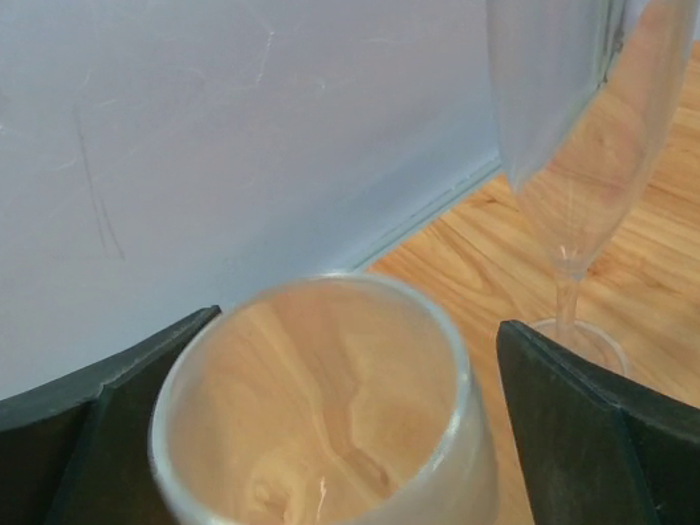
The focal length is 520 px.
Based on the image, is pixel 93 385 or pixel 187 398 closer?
pixel 93 385

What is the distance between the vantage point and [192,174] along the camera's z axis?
1.064ft

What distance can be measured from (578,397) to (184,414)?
0.271ft

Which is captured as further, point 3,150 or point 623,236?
point 623,236

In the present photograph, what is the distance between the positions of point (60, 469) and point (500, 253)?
1.009 ft

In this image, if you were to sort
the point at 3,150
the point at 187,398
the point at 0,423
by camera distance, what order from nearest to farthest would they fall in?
1. the point at 0,423
2. the point at 187,398
3. the point at 3,150

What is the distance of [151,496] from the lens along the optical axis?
4.05 inches

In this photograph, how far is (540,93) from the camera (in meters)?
0.145

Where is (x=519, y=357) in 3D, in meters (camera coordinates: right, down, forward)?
(0.043, 0.024, 0.131)

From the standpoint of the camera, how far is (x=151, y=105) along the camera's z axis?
29.2cm

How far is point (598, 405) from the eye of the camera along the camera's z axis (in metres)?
0.086

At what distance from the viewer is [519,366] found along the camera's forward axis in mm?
131

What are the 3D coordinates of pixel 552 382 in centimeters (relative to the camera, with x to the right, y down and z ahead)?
(4.2, 2.5, 10.7)

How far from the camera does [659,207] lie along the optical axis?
0.335m

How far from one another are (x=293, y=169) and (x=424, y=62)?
127 millimetres

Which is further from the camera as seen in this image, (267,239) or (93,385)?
(267,239)

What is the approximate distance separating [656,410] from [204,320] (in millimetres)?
104

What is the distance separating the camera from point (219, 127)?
0.320 meters

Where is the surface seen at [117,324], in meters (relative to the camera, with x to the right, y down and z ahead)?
(-0.154, 0.041, 0.344)

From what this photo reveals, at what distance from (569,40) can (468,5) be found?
0.281 meters

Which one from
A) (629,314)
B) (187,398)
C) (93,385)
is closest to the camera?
(93,385)

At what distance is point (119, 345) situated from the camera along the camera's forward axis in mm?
353

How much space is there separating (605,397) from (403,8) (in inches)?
12.88
